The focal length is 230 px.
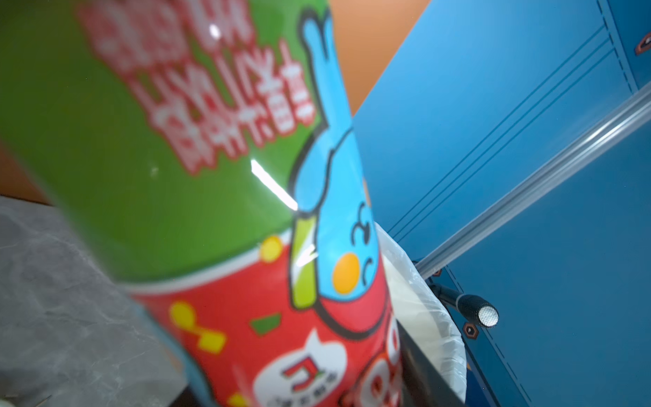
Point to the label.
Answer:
(208,209)

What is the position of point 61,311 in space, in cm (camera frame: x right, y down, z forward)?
(-39.6, 15.1, 34.2)

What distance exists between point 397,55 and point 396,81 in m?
0.040

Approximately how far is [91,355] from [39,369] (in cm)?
4.9

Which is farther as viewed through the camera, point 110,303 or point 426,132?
point 426,132

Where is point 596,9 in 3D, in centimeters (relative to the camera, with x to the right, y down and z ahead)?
(46.7, -31.3, 41.4)

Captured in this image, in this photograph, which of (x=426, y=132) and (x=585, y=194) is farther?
(x=585, y=194)

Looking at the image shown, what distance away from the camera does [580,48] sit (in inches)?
17.99

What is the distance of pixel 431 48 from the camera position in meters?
0.395

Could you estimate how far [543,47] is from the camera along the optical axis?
438mm

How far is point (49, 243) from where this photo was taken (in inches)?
15.01

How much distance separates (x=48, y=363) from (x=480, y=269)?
973mm

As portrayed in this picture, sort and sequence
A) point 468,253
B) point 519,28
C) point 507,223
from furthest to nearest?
point 468,253 > point 507,223 > point 519,28

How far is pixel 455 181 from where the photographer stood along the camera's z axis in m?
0.634

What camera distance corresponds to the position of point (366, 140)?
1.600ft

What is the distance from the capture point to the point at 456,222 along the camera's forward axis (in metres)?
0.772

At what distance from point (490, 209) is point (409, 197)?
1.001 feet

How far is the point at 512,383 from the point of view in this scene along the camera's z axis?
2.100 feet
